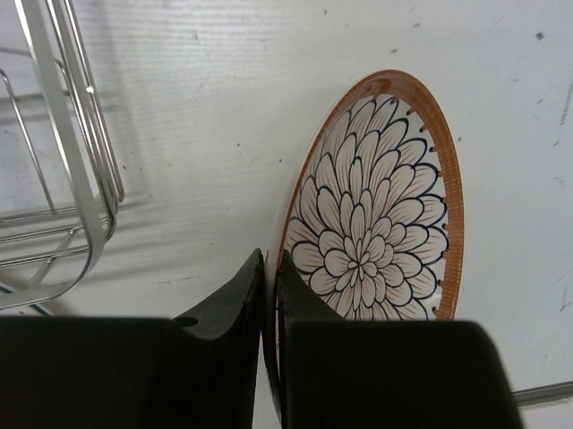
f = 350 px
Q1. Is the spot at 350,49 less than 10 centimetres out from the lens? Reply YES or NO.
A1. NO

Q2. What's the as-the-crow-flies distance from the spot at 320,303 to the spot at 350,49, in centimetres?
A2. My estimate is 19.1 centimetres.

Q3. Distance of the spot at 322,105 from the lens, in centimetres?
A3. That's 23.0 centimetres.

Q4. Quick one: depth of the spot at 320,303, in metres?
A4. I'd say 0.090 metres.

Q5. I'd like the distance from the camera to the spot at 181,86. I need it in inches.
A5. It's roughly 8.5 inches from the lens.

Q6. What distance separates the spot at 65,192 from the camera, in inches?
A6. Roughly 8.8 inches from the viewpoint.

